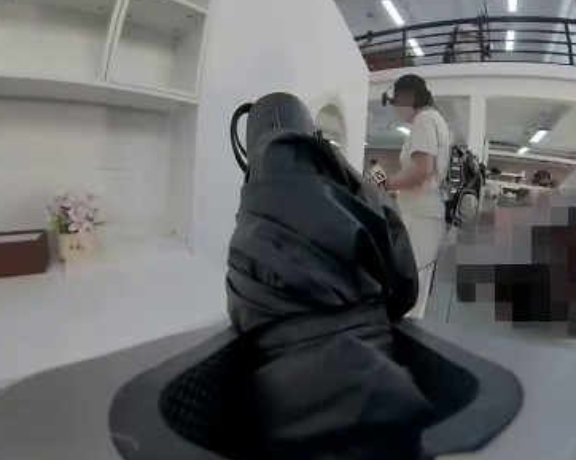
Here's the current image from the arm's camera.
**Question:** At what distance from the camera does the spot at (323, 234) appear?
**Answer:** 3.6in

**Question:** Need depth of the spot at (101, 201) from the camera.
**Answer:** 29.5in

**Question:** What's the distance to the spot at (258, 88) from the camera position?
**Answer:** 43.2in

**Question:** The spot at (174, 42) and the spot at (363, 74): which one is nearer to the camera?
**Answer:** the spot at (174, 42)

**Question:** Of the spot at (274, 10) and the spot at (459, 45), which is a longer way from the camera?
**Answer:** the spot at (459, 45)

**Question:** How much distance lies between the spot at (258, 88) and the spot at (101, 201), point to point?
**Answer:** 34.8in

